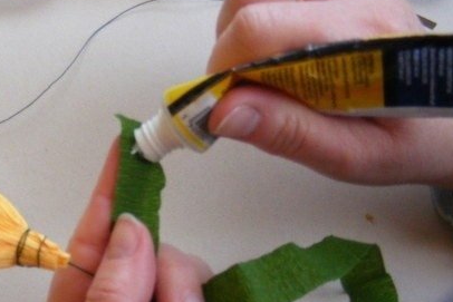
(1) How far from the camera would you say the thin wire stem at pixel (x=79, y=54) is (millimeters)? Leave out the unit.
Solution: 470
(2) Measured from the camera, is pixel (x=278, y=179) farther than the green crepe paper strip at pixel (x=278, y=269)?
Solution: Yes
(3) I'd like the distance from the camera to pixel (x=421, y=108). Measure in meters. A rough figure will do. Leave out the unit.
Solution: 0.36
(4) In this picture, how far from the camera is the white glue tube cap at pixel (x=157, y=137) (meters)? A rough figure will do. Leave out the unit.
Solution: 0.37
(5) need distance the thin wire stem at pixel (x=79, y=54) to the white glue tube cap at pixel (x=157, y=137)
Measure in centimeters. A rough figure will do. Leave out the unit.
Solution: 11
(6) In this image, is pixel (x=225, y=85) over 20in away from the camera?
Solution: No
